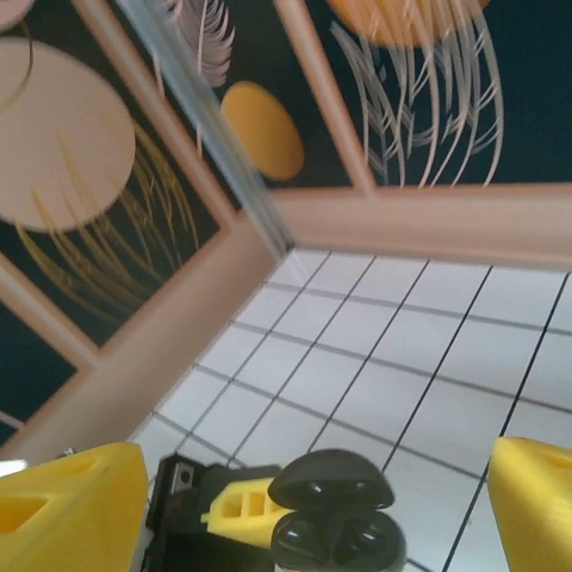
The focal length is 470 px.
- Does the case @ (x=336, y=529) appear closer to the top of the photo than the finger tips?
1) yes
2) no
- 2
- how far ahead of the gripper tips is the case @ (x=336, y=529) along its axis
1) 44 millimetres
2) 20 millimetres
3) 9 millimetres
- 1
